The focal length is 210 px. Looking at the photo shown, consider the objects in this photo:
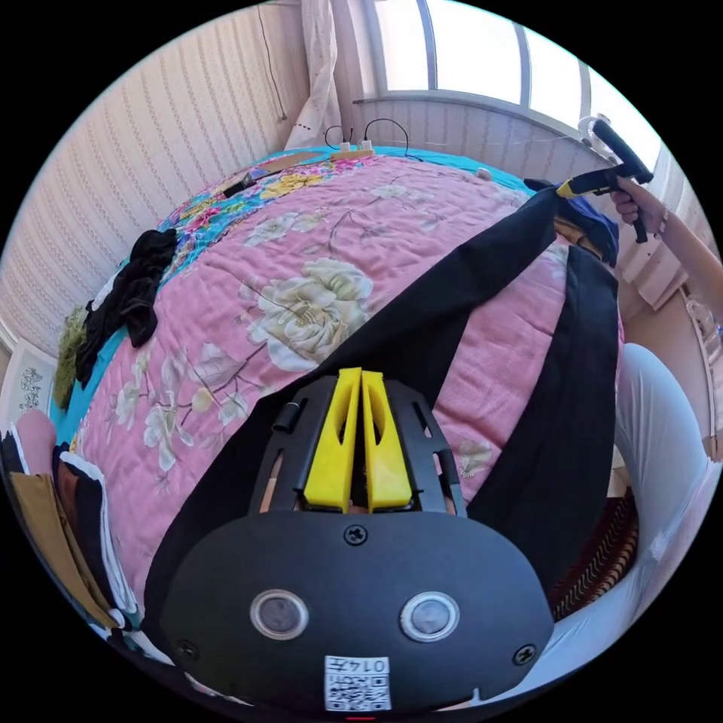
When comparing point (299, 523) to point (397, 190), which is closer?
point (299, 523)

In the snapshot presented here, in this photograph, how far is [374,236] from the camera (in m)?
0.321

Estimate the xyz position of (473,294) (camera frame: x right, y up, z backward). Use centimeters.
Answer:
(13.8, 9.3, -23.7)

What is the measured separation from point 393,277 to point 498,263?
0.155m

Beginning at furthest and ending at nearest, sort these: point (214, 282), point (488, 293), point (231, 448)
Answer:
point (214, 282), point (488, 293), point (231, 448)

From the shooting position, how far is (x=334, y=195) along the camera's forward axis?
414 millimetres

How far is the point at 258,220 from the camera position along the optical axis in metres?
0.407

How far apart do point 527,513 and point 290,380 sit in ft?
0.931

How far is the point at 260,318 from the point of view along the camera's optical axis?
27.2 cm

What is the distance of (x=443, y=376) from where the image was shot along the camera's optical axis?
0.209m

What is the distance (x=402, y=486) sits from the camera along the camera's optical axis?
64 mm

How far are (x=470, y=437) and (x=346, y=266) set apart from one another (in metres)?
0.275

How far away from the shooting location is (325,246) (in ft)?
1.038

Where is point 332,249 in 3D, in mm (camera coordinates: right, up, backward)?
(-51, 195, -312)

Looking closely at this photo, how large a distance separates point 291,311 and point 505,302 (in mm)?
290

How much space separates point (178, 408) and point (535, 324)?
1.631 feet

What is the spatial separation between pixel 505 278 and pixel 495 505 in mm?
283

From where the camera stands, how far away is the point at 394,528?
0.047 m

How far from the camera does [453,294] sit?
0.766 feet

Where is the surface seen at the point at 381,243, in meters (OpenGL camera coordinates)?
(0.028, 0.205, -0.311)

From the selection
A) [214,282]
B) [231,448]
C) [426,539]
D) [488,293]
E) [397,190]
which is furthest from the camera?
[397,190]

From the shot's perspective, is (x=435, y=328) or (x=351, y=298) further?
(x=351, y=298)

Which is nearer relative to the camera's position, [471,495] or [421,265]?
[471,495]
